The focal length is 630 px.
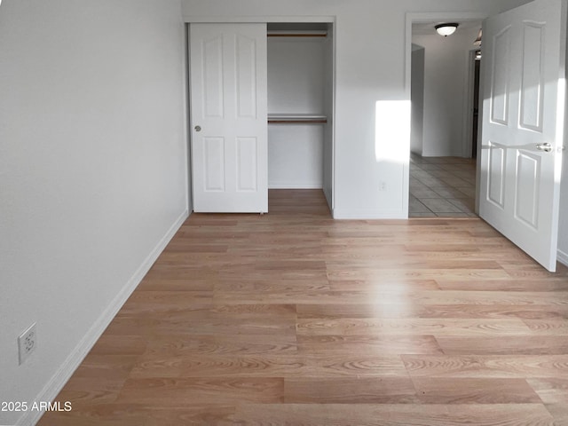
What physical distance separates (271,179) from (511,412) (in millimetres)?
5854

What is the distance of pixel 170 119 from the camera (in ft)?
17.6

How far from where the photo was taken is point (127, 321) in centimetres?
345

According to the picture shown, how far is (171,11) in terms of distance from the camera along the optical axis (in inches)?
215

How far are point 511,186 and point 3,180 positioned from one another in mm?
4011

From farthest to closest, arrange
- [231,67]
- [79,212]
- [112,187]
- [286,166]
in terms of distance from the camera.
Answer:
1. [286,166]
2. [231,67]
3. [112,187]
4. [79,212]

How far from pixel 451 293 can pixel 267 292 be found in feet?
3.73

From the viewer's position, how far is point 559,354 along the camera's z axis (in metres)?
2.99

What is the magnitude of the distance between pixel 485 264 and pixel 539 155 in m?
0.85

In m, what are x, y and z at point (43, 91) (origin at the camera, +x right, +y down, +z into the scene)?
(-0.94, -0.47, 2.47)

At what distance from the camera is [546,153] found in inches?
170

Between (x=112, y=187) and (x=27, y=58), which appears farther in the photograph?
(x=112, y=187)

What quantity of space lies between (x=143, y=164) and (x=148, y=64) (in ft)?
2.49

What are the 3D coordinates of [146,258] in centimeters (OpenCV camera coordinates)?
(-95, 32, 439)

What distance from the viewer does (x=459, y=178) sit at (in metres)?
8.82

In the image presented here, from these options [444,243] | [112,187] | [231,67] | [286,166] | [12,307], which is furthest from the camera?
[286,166]

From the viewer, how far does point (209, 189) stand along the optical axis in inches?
253

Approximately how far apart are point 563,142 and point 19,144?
3.76m

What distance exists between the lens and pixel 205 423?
94.3 inches

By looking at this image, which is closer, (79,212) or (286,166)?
(79,212)

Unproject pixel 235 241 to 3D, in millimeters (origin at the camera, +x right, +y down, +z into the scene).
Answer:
(-403, 240, 5293)

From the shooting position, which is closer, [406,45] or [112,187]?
[112,187]

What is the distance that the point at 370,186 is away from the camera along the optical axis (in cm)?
619
